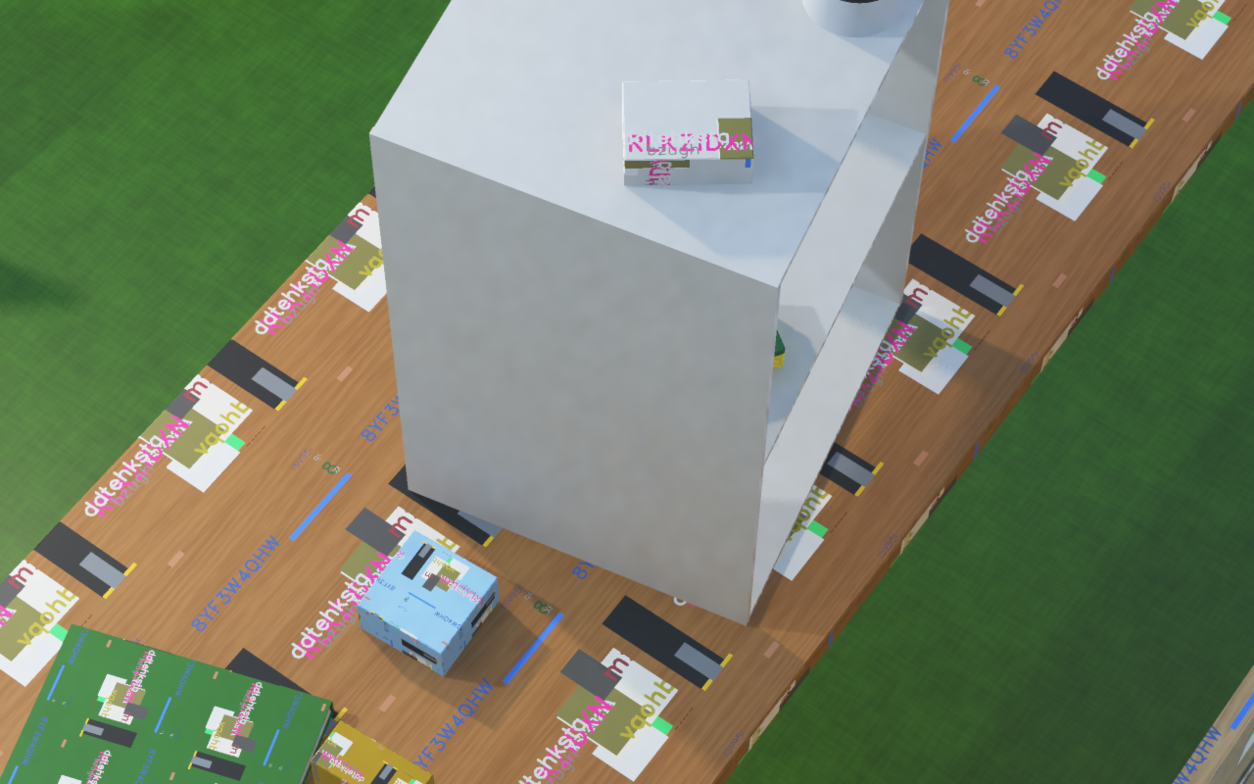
> Would you say the box at 687,132 lies more than 0.9 metres from where the camera is? Return JSON.
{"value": true}
> Report the depth value at the spot at pixel 381,35. Give it in m. A rough figure will do. Return JSON.
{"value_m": 4.0}
> In this photo, does the spot at pixel 648,109 lie less than 1.5 metres from the point the shot was taken from? Return JSON.
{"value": false}
